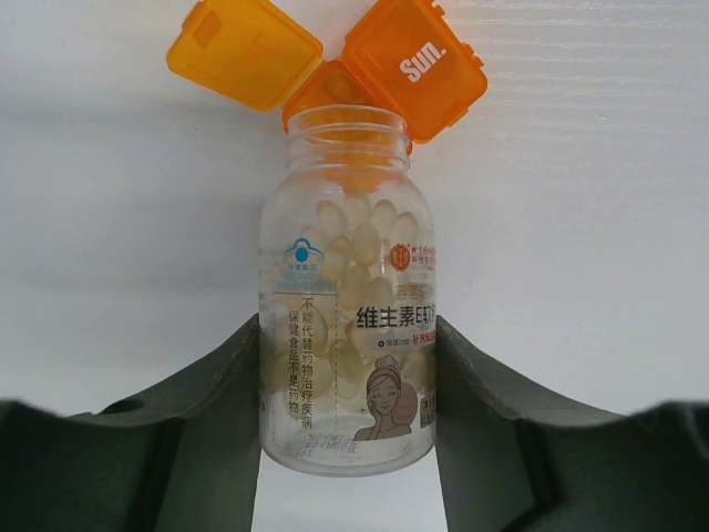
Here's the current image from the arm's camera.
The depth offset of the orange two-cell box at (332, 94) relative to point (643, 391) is -3.3 in.
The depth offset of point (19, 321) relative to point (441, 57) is 4.5 in.
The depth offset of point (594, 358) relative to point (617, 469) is 6.8 in.
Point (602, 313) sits 7.8 in from the camera.
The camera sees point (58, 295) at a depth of 8.9 in.
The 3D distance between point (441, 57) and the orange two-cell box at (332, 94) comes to 1.4 in.
